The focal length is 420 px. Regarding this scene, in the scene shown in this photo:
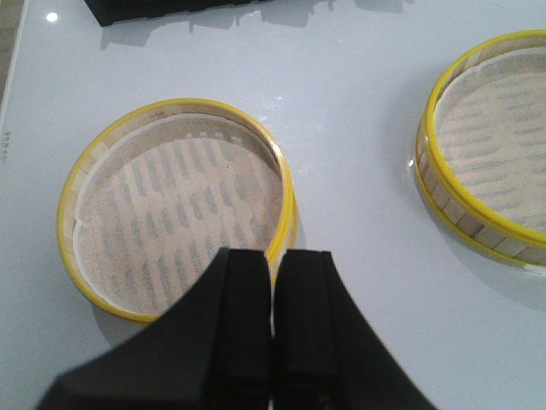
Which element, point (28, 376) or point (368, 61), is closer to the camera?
point (28, 376)

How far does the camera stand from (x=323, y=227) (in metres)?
0.42

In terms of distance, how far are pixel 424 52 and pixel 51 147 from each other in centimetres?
45.3

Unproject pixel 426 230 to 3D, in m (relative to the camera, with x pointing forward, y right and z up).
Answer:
(0.407, 0.147, -0.024)

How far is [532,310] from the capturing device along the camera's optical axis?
14.56 inches

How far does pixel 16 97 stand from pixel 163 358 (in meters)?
0.58

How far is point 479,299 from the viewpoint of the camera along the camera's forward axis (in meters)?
0.38

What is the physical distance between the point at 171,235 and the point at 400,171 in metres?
0.24

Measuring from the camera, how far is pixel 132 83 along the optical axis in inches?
20.64

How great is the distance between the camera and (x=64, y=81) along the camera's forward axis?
53.9 centimetres

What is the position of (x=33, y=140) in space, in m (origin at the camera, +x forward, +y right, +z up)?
(0.511, -0.289, 0.079)

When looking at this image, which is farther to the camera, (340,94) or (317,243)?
(340,94)

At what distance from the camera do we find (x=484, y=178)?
0.38m

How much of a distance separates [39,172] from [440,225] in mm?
445

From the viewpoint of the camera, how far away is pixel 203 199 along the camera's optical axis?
42.5 cm

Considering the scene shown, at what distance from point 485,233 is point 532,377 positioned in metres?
0.12

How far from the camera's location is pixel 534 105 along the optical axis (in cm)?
40.6

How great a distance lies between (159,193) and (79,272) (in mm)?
105

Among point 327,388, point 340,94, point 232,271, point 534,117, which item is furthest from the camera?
point 340,94

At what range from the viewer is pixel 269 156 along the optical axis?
0.42m

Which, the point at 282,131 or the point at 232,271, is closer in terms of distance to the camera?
the point at 232,271

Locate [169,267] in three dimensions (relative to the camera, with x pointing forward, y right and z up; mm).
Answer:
(404, -99, -59)

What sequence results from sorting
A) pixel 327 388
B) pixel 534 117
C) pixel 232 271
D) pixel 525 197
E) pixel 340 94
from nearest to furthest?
pixel 327 388 → pixel 232 271 → pixel 525 197 → pixel 534 117 → pixel 340 94
